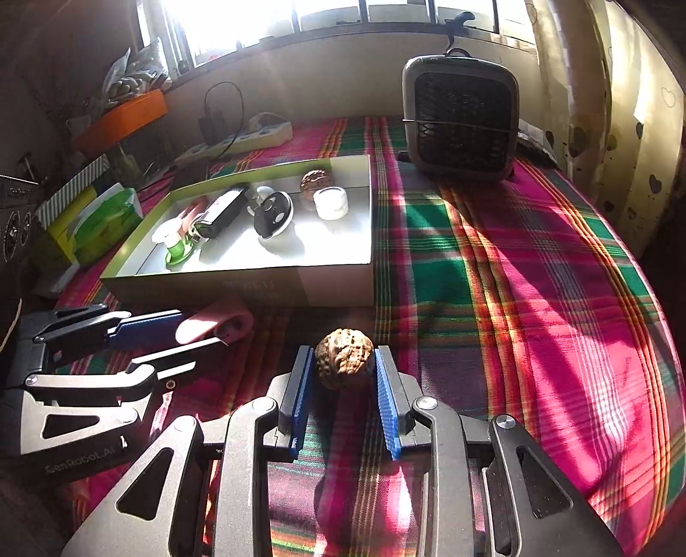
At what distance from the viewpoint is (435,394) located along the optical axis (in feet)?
0.38

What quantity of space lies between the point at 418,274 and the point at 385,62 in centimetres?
49.0

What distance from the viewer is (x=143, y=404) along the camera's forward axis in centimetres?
7.2

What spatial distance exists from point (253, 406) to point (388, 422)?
0.04 metres

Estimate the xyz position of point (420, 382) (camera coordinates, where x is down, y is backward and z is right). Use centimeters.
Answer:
(4.8, -12.2, 4.0)

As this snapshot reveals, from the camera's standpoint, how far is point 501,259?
0.543 ft

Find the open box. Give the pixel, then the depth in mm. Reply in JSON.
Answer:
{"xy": [240, 283], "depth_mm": 146}

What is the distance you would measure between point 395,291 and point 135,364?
0.486ft

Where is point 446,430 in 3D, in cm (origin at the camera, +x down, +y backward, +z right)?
(4.2, -6.4, 3.1)

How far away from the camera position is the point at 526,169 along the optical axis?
0.865 ft

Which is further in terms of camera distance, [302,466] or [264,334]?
[264,334]

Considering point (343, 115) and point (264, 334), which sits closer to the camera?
point (264, 334)

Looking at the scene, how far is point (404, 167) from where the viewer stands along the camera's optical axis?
10.72 inches

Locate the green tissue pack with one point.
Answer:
[107,223]

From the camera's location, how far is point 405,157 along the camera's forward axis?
28.6cm

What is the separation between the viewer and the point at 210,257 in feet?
0.69

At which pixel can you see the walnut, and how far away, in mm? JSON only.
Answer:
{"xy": [344, 363], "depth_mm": 106}

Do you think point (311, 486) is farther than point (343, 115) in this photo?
No

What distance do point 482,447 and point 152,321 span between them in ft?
0.55

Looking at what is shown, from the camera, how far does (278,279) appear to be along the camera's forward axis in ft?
0.46
